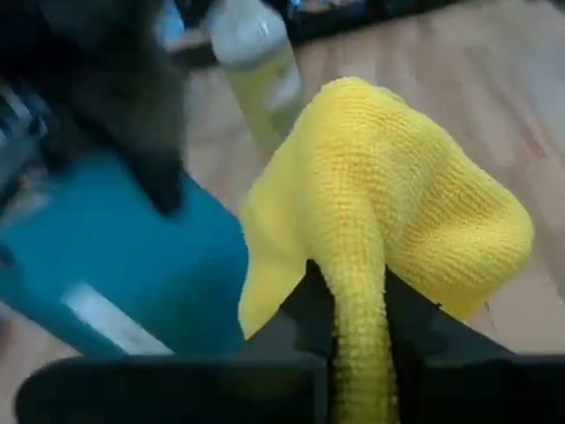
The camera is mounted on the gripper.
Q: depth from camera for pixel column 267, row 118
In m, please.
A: 0.393 m
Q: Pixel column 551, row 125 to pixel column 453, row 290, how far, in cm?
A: 34.9 cm
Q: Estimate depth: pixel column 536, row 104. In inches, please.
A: 15.0 in
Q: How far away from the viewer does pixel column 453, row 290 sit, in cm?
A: 10.3 cm
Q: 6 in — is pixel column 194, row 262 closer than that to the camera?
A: Nope
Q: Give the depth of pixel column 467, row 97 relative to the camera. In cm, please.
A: 42.6 cm
